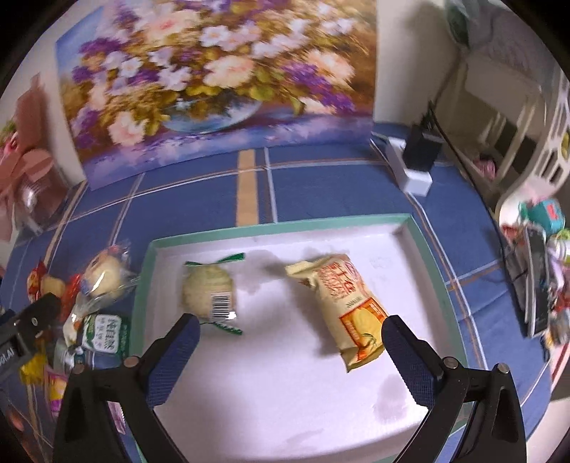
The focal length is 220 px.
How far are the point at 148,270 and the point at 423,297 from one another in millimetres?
289

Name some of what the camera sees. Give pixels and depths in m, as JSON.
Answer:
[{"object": "round pale cake", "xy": [208, 290], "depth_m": 0.183}, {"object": "tray", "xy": [278, 228], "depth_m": 0.218}, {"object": "long yellow packet", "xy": [344, 303], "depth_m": 0.161}, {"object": "blue checked tablecloth", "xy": [321, 178], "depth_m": 0.299}]

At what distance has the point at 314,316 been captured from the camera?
0.19m

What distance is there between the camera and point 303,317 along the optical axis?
7.55 inches

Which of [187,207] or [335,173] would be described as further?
[335,173]

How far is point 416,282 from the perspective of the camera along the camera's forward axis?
8.11 inches

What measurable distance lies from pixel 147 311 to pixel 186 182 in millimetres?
211

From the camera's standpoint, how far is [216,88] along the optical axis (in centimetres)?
26.0

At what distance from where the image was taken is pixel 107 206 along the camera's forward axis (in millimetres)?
291

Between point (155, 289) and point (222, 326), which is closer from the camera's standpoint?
point (222, 326)

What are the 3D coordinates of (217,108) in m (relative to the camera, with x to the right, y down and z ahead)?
(-0.114, -0.229, 0.284)

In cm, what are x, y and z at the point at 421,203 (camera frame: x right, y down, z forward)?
(19.7, -6.9, 27.5)

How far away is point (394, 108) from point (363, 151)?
21.1 cm

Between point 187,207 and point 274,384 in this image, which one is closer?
point 274,384

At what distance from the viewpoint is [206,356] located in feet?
0.56

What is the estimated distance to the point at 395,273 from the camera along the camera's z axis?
21.4 centimetres

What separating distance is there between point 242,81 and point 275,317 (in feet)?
1.09

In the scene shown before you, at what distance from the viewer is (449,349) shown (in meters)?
0.15
